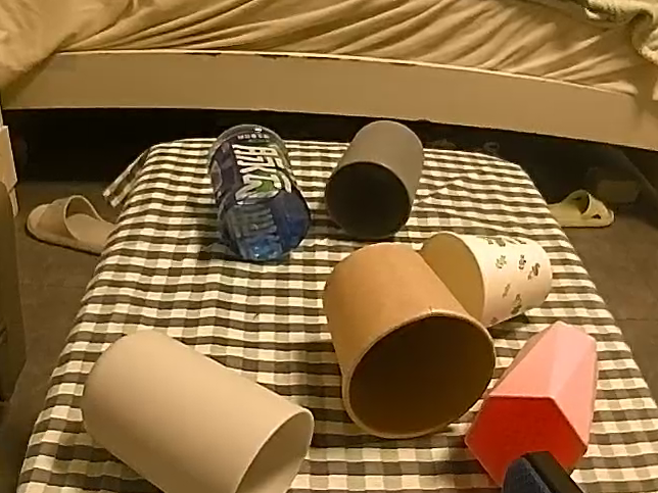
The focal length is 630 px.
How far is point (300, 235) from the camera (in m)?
0.474
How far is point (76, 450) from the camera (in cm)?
33.7
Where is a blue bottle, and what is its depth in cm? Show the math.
Pixel: (264, 215)
Endpoints: (215, 200), (299, 187)
Size in pixels = √((299 - 215)² + (200 - 187)²) = 85 px
Physical size ≈ 6.3 cm
Depth = focal length × physical size / size in pixels = 630 × 6.3 / 85 = 46.7 cm
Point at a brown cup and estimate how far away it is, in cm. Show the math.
Pixel: (417, 358)
Endpoints: (391, 243), (430, 433)
Size in pixels = √((430 - 391)² + (433 - 243)²) = 194 px
Physical size ≈ 11.4 cm
Depth = focal length × physical size / size in pixels = 630 × 11.4 / 194 = 37.0 cm
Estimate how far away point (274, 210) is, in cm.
45.6
